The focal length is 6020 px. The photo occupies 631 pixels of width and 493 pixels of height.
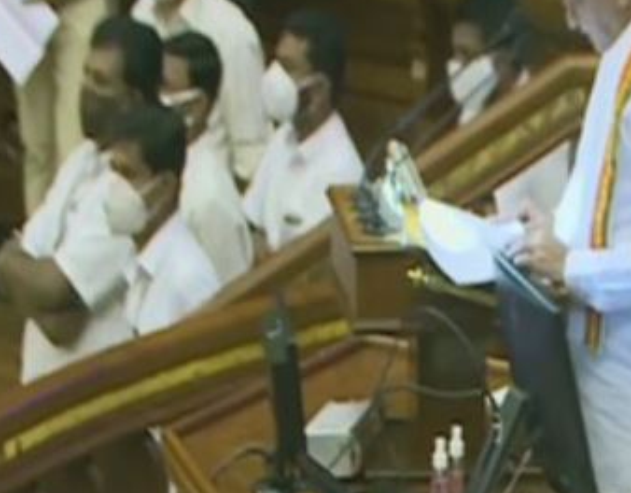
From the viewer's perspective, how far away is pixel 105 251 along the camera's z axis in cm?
1219

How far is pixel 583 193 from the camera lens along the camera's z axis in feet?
30.9

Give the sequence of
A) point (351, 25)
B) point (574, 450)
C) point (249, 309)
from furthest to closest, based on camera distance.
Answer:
1. point (351, 25)
2. point (249, 309)
3. point (574, 450)

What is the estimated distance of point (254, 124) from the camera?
1554 centimetres

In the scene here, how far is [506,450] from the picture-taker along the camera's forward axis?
8.84 meters

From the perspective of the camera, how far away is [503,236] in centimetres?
941

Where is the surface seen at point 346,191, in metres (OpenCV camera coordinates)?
(0.05, -0.09, 9.96)

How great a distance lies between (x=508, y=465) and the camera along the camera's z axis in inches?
350

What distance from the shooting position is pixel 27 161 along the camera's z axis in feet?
61.7

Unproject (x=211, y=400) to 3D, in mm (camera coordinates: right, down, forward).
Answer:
(-186, 277, 10823)

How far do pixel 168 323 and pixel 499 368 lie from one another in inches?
61.5

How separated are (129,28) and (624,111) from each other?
439 cm

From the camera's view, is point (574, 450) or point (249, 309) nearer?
point (574, 450)

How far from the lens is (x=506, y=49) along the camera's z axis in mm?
14483

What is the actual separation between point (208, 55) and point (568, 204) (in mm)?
4717

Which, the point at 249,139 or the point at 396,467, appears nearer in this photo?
the point at 396,467

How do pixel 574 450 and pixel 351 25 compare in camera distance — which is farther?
pixel 351 25

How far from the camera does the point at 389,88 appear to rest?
18698 millimetres

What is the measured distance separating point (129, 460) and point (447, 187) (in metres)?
1.67

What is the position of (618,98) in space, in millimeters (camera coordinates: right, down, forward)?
(463, -227, 9197)

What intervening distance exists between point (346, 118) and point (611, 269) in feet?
31.9

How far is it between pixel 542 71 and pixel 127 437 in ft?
6.59

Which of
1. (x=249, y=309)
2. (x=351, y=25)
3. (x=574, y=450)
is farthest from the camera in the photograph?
(x=351, y=25)
